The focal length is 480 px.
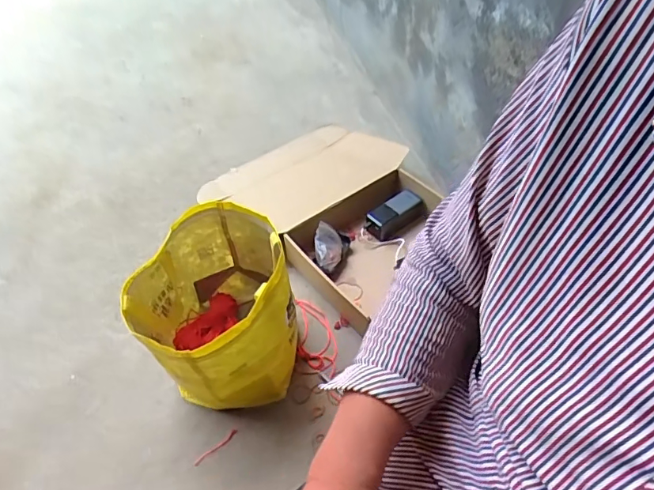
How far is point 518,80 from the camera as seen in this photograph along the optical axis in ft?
2.553

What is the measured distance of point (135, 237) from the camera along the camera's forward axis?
1048 millimetres

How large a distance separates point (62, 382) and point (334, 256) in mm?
545

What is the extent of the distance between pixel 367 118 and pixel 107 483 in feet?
3.188

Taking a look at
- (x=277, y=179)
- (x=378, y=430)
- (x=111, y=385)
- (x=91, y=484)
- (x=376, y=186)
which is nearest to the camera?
(x=378, y=430)

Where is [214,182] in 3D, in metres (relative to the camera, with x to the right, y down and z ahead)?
(-0.258, -0.144, 1.103)

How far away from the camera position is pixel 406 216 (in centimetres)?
101.9

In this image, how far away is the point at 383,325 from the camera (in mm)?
389

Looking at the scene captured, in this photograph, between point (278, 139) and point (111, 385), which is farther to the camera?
point (278, 139)

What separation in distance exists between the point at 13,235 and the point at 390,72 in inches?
37.08

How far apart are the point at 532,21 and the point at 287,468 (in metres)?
0.765

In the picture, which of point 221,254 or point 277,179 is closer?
point 221,254

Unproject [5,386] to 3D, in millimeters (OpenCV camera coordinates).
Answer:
(-567, 249, 849)

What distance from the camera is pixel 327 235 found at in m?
0.967

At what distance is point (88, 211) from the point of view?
3.610ft

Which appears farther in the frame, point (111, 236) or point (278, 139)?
point (278, 139)

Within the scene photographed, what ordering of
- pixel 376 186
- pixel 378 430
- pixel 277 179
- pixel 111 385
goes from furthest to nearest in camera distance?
pixel 277 179 > pixel 376 186 > pixel 111 385 > pixel 378 430

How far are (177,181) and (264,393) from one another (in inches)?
23.48

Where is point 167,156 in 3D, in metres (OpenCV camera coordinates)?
(-0.408, -0.227, 1.226)

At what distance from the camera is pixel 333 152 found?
3.944 feet

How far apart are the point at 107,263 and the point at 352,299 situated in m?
0.520

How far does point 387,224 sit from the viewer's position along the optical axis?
1.008 m

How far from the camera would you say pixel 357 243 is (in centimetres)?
100.0
